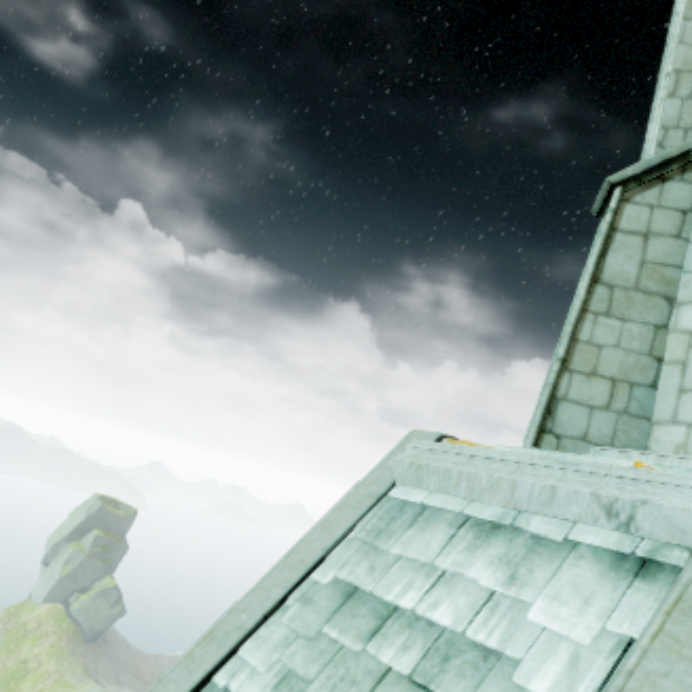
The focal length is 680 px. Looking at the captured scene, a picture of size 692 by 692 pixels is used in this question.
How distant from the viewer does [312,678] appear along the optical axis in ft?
18.0

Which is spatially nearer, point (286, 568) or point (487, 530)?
point (487, 530)

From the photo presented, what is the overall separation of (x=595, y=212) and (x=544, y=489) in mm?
4488

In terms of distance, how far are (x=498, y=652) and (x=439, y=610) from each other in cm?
73

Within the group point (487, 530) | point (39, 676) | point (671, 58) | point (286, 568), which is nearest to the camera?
point (487, 530)

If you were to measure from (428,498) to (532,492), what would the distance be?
4.11 ft

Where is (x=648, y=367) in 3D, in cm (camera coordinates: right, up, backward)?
(340, -27, -770)

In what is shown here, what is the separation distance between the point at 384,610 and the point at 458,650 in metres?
0.95

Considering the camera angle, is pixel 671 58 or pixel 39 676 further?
pixel 39 676

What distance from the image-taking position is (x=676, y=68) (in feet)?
28.2

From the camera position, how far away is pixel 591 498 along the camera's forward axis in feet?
18.1

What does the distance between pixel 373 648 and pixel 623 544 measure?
215cm

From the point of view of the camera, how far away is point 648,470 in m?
5.49

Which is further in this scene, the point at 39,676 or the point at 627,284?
the point at 39,676

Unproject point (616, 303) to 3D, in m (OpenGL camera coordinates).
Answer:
(3.11, 0.45, -7.93)

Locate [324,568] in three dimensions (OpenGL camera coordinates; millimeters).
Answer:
(-220, -2296, -6774)

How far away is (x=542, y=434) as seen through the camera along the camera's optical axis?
7680 millimetres

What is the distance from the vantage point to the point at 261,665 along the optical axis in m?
5.96

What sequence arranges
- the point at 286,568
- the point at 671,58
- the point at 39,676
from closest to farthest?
the point at 286,568, the point at 671,58, the point at 39,676

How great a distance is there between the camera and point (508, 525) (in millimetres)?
5937

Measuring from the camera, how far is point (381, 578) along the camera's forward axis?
20.3 feet

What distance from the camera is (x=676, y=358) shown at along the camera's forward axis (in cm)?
759

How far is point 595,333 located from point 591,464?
2.41m
